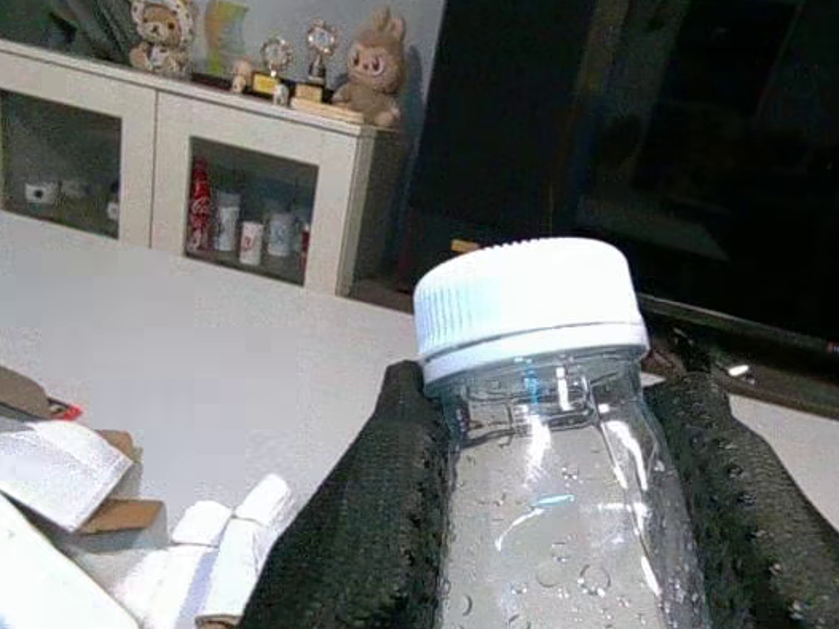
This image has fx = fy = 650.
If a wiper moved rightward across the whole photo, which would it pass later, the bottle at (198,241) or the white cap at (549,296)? the white cap
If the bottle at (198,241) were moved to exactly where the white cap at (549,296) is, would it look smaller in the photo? no
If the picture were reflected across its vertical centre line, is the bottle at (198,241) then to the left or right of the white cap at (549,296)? right
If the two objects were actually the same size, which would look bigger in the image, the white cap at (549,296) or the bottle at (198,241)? the white cap
